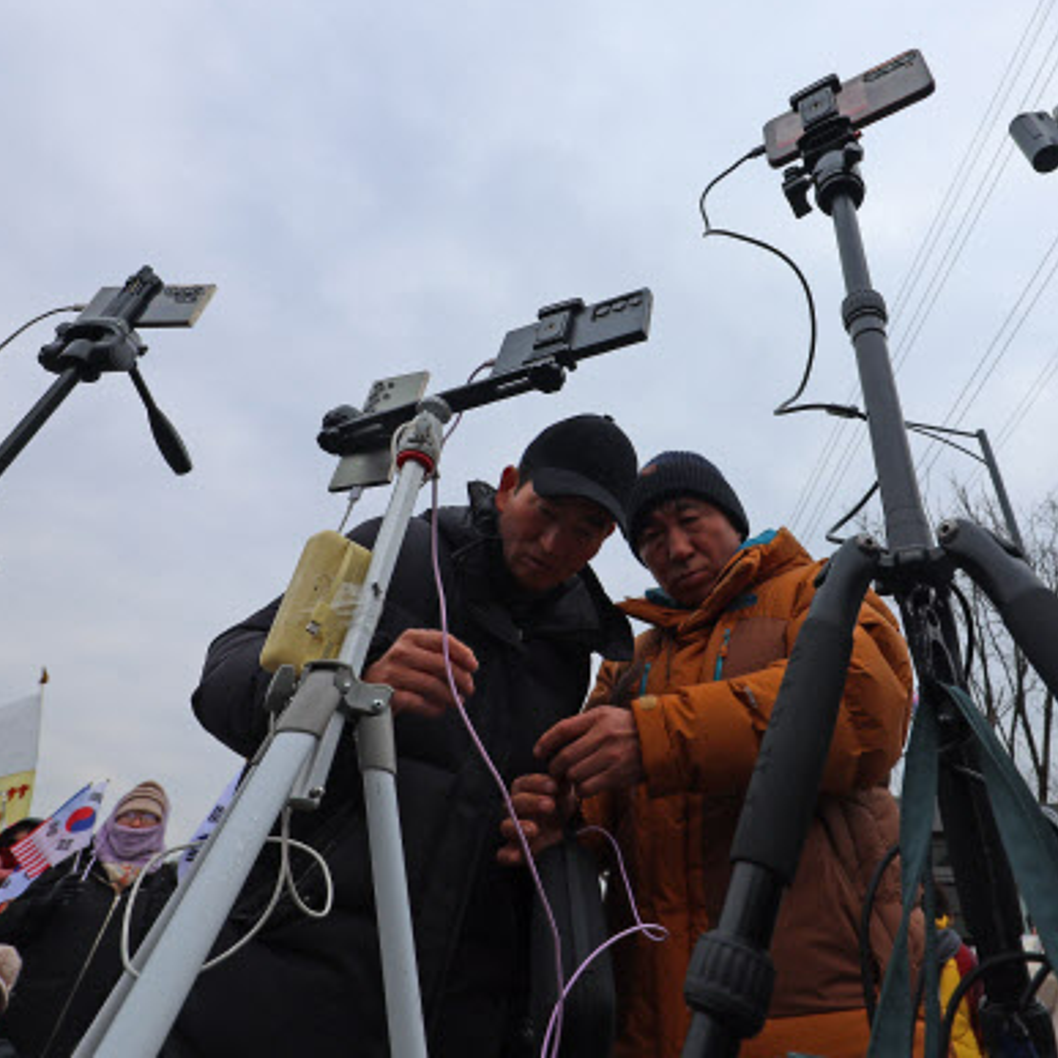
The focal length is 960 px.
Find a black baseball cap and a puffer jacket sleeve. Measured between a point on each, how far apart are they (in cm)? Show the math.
Black baseball cap: pixel (583, 463), depth ≈ 143.6 cm
Puffer jacket sleeve: pixel (747, 703), depth ≈ 111.3 cm
Offset in the image plane ≈ 36.5 cm
Depth offset = 143.6 - 111.3 = 32.3 cm
Distance = √(offset in the image plane² + depth offset²) = √(36.5² + 32.3²) = 48.7 cm
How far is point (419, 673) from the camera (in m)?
1.02
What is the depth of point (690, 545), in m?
1.49
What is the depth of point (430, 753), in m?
1.20
